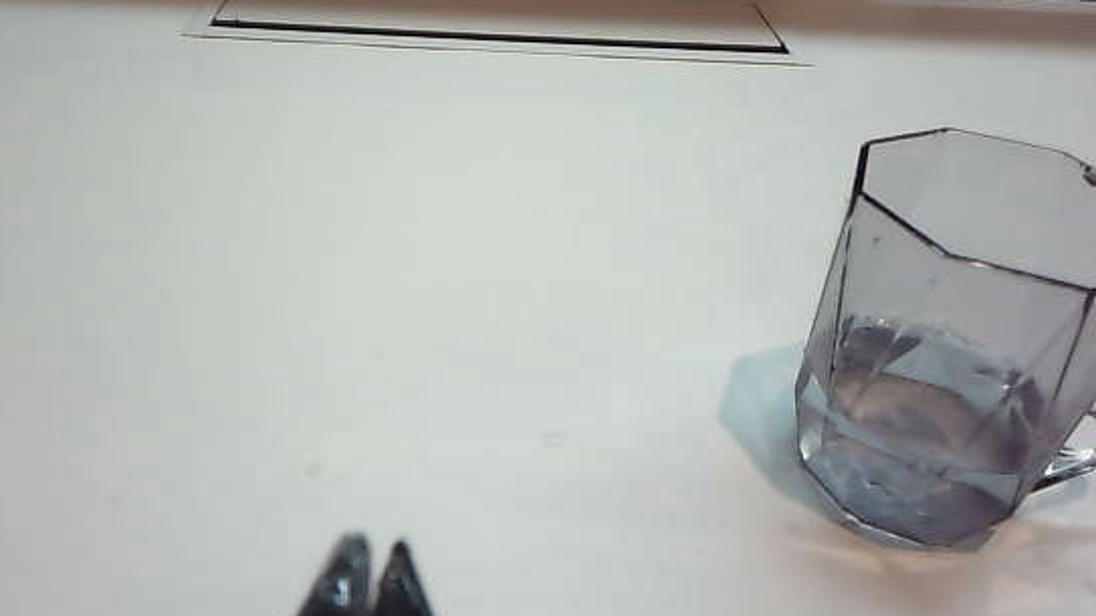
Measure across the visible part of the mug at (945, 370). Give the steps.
Physical span ≈ 12.2 cm
Endpoints: (945, 130), (945, 546)
Span in the image = 546 − 130 = 416 px
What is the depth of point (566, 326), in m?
0.355
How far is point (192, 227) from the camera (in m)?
0.402
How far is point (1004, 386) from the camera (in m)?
0.233
